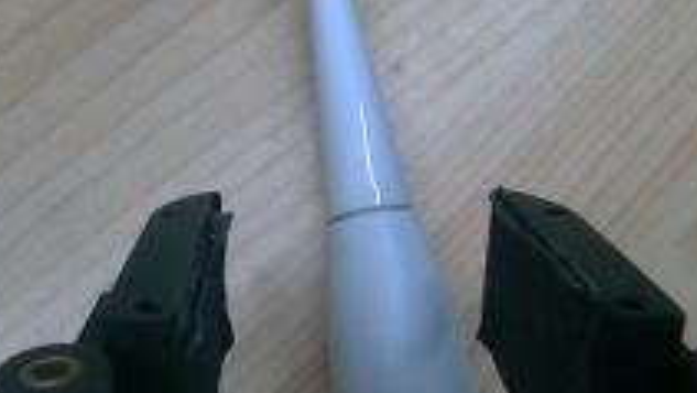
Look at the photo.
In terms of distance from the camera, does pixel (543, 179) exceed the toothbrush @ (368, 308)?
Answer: Yes
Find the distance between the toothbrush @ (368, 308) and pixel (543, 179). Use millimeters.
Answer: 56
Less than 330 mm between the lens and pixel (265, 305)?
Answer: Yes
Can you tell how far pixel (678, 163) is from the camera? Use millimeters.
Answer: 151
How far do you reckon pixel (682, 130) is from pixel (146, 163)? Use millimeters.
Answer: 109
